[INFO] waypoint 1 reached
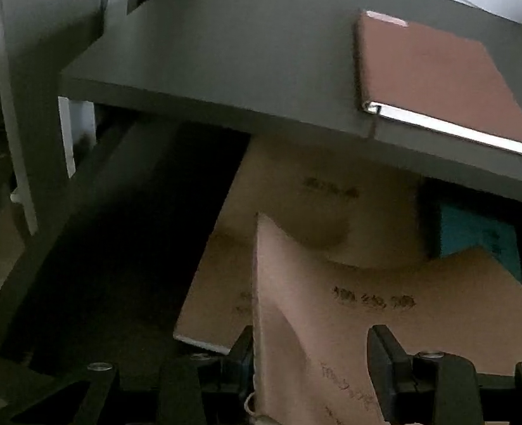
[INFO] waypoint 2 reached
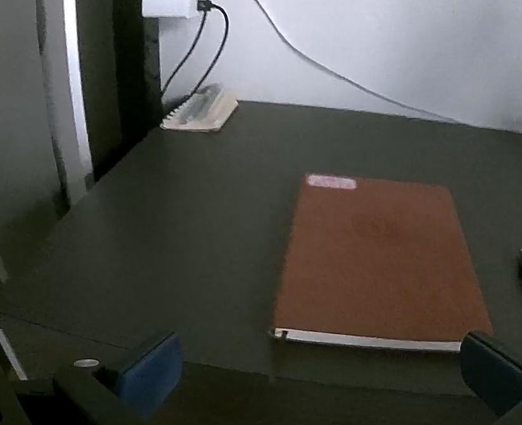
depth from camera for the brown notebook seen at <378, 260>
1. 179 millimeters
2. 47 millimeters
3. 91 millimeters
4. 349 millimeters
4

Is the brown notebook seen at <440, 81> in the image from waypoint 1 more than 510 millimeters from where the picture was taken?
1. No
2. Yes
1

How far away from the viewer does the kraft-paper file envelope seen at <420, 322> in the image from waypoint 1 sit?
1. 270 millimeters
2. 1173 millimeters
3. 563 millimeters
1

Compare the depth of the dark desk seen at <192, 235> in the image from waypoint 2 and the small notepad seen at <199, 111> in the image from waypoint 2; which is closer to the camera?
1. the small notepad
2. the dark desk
2

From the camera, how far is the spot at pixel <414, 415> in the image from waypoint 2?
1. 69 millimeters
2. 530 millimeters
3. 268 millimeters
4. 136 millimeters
3

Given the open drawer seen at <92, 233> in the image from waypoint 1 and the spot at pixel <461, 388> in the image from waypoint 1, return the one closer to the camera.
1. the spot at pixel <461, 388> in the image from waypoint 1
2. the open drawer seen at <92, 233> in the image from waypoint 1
1

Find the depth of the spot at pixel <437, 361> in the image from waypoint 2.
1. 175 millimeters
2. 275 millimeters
2

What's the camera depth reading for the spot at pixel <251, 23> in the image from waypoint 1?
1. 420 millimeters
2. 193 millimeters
1

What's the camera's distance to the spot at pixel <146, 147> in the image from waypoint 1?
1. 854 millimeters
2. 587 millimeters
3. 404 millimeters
3

